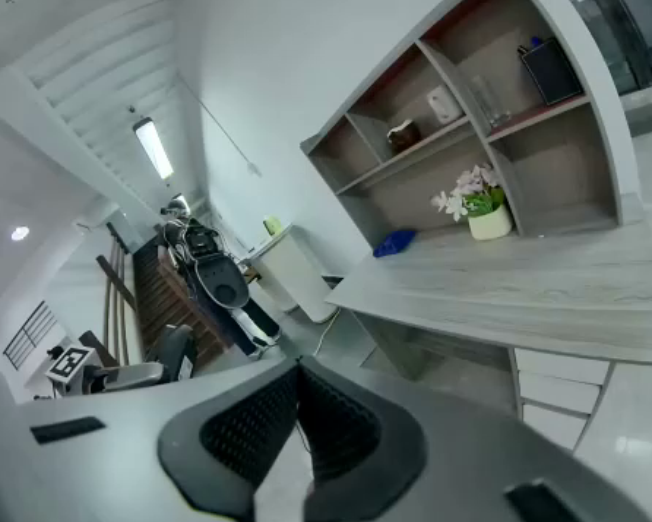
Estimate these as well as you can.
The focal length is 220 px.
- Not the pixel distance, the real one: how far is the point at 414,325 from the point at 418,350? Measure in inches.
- 28.6 in
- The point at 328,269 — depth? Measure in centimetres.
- 214.8 cm
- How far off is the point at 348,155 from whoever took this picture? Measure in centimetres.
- 91.2 cm
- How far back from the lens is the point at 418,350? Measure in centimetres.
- 112.8 cm
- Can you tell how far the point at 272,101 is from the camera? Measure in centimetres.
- 105.0 cm
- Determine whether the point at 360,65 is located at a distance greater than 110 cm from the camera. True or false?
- False
